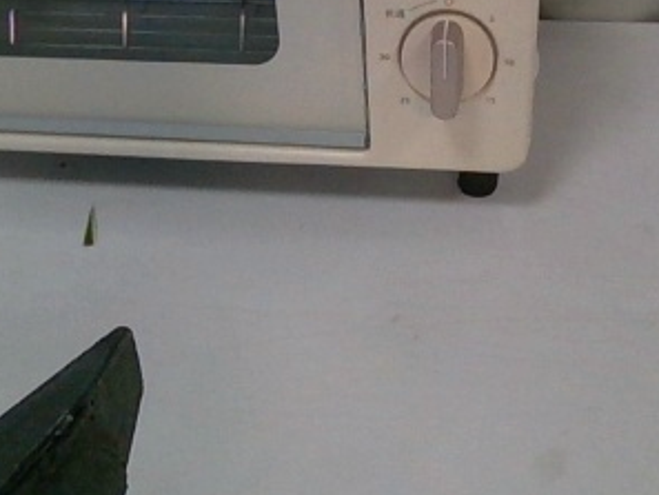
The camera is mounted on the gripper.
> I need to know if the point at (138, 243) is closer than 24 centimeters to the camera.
no
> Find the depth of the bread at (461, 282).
no bread in this image
